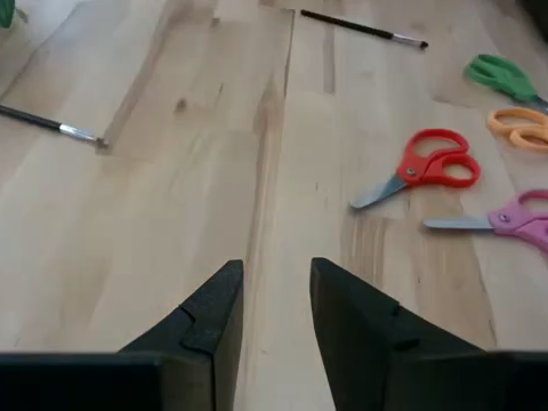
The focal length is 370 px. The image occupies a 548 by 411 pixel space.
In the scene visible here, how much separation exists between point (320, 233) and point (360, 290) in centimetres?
15.0

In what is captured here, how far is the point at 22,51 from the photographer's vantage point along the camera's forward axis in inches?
12.32

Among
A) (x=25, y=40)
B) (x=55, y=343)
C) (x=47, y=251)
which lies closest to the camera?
(x=55, y=343)

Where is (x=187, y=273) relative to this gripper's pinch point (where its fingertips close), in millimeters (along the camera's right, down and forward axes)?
(-50, 18, 95)

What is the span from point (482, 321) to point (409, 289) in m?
0.041

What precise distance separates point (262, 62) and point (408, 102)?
0.447ft

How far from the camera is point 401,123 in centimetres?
31.4

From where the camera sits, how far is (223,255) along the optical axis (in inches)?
8.47

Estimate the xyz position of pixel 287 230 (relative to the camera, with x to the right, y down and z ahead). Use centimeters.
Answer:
(0.8, 1.5, 23.3)

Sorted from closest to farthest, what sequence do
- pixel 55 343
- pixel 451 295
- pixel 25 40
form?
pixel 55 343, pixel 451 295, pixel 25 40

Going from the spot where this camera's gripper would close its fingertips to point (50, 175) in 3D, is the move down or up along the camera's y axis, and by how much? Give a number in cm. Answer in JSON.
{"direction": "up", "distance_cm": 4.0}

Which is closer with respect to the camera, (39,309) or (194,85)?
(39,309)

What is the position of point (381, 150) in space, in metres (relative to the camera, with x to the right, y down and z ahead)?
(0.082, -0.042, 0.291)

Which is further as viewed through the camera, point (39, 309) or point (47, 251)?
point (47, 251)

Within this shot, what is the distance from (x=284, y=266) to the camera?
216 mm

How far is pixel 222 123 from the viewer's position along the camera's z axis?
28.7 centimetres

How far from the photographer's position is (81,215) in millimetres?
218

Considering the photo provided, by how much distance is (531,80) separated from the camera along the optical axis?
0.385 metres

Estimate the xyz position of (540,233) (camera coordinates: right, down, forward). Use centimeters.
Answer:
(17.1, 1.8, 25.1)

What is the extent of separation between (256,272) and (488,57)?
342mm

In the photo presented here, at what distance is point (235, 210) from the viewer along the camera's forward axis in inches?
9.29

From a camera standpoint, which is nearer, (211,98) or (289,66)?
(211,98)

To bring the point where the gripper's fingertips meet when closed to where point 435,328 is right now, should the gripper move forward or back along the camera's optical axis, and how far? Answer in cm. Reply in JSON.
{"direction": "back", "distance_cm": 4.2}

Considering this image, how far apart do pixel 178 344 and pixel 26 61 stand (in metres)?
0.352

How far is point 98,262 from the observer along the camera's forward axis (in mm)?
201

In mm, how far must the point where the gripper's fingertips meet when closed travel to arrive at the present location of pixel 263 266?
106

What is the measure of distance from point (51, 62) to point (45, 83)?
3.2cm
